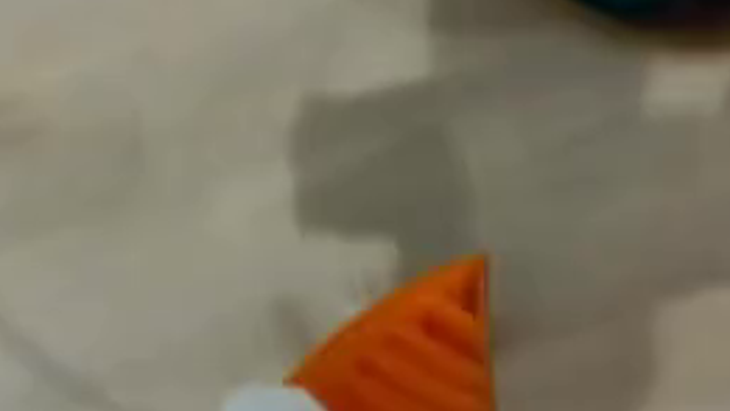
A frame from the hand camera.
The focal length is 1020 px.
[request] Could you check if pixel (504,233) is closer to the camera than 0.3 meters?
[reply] no
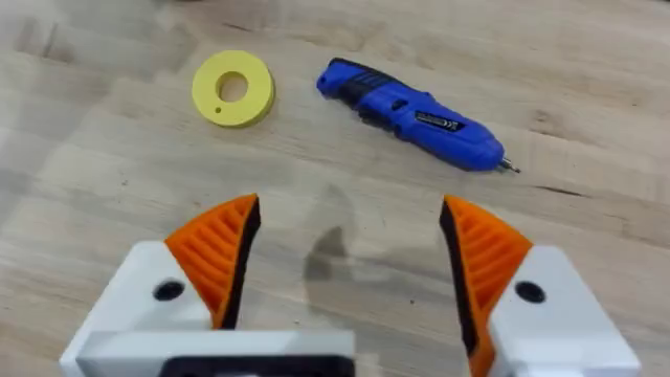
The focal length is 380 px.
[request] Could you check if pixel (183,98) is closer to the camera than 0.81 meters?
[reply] yes
